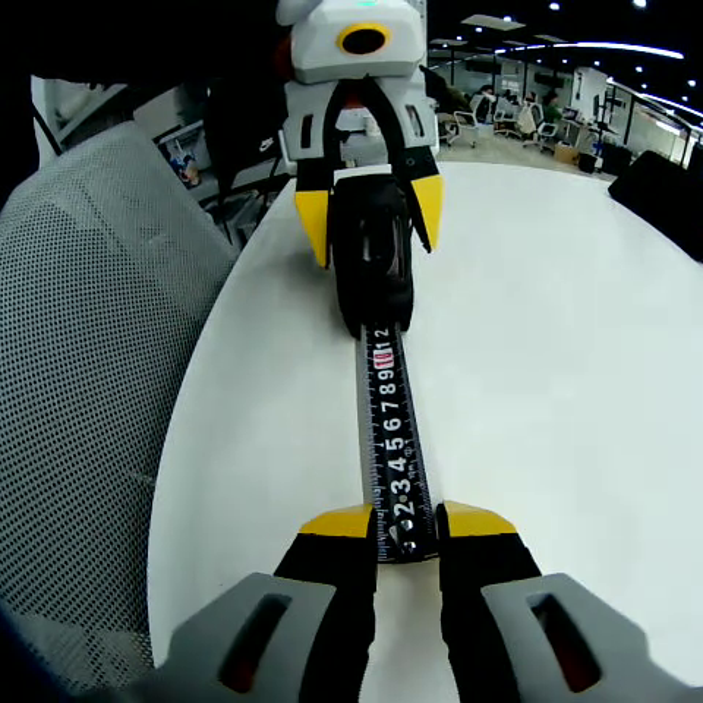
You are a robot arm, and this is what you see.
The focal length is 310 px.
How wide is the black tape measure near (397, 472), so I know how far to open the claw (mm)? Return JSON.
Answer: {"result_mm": 22}
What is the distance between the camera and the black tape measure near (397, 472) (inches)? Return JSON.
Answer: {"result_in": 5.0}
